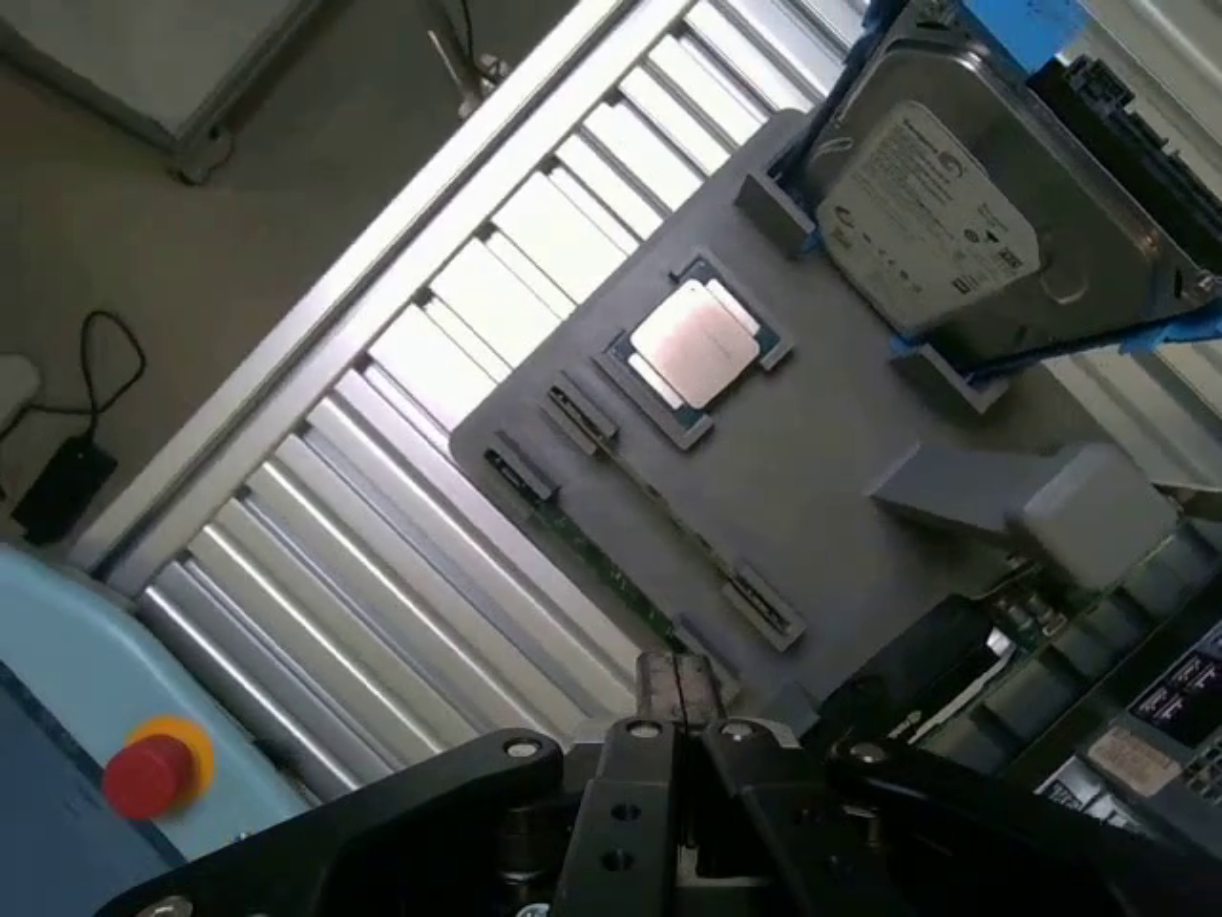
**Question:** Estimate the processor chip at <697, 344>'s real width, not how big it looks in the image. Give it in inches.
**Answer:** 1.6 in

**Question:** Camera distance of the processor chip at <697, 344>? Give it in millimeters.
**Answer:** 304 mm

